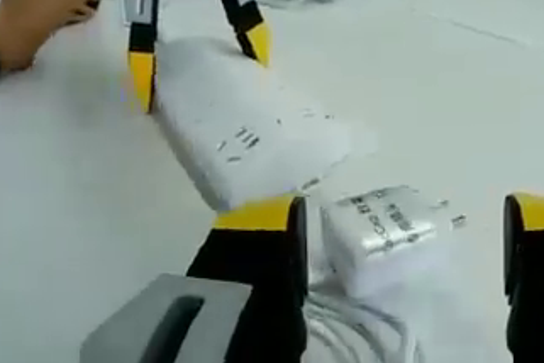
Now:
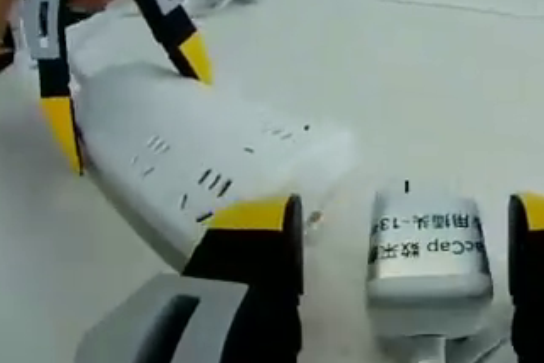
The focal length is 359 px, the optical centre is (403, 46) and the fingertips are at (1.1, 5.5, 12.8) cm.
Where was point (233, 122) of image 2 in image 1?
[275, 99]
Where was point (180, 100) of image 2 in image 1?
[238, 74]
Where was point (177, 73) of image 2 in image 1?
[241, 52]
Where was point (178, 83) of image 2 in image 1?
[240, 61]
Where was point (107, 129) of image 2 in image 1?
[174, 84]
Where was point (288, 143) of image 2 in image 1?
[309, 121]
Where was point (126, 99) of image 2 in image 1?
[194, 64]
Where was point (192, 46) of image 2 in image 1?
[258, 34]
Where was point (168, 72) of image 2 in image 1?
[234, 50]
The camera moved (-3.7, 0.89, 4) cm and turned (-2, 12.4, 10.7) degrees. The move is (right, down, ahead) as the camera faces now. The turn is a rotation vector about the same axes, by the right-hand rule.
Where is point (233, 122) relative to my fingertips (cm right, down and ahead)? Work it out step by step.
In image 1: (275, 99)
Lens distortion: too large to triangulate
Depth ≈ 15.3 cm
Right of the camera ≈ -8.1 cm
Down from the camera ≈ 3.6 cm
Offset = (right, down, depth) − fingertips = (-8.1, 3.6, 15.3) − (1.1, 5.5, 12.8) = (-9.2, -1.9, 2.5) cm
Between the fingers? no
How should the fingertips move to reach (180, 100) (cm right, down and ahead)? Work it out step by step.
In image 1: (238, 74)
Lens distortion: too large to triangulate
Depth ≈ 16.9 cm
Right of the camera ≈ -12.3 cm
Down from the camera ≈ 3.0 cm
Offset = (right, down, depth) − fingertips = (-12.3, 3.0, 16.9) − (1.1, 5.5, 12.8) = (-13.4, -2.5, 4.1) cm
Between the fingers? no
